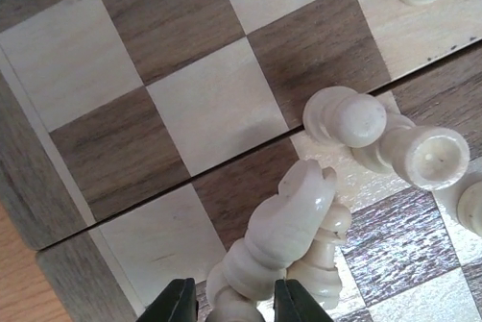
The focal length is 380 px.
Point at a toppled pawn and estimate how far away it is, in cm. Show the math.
Pixel: (427, 155)
Edge pixels: (403, 179), (419, 126)
Apparent span = √((419 − 403)² + (179 − 126)²) = 55 px
Real span ≈ 1.1 cm
Depth = focal length × real span ÷ apparent span = 380 × 1.1 ÷ 55 = 7.6 cm
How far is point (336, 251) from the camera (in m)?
0.111
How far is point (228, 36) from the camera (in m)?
0.101
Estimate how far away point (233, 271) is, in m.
0.098
